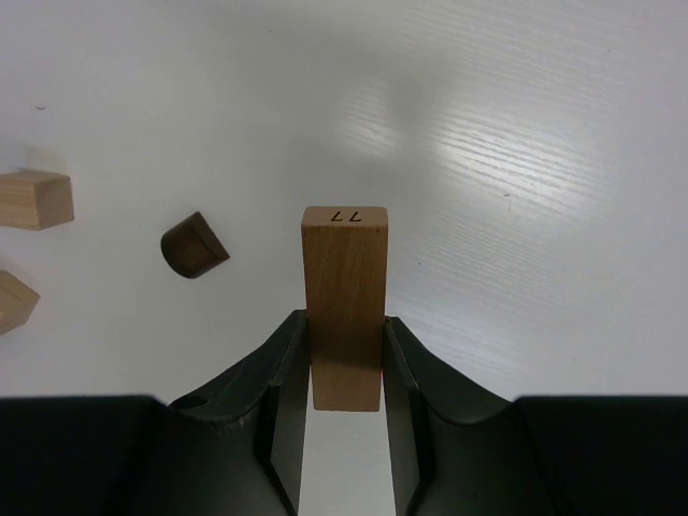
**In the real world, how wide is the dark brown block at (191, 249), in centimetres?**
3.4 cm, roughly.

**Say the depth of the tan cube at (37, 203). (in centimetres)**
Close to 24.7 cm.

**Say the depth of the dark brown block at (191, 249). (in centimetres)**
Somewhere near 25.8 cm.

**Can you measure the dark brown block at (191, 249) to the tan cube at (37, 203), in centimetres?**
That's roughly 9.3 cm.

